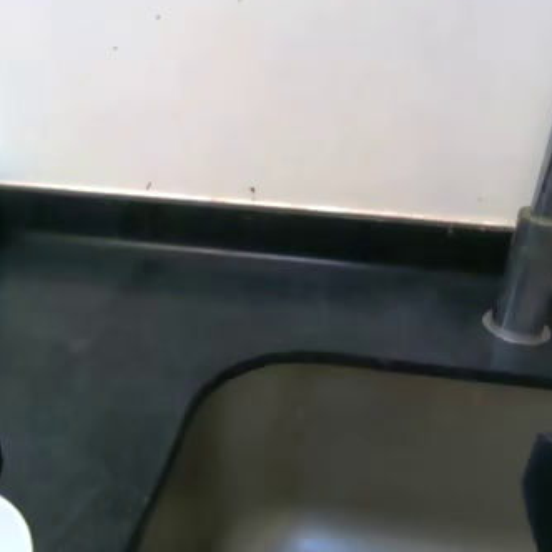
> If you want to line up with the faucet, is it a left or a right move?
Right, that's it.
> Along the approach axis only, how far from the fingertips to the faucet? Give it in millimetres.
Around 256mm to go.
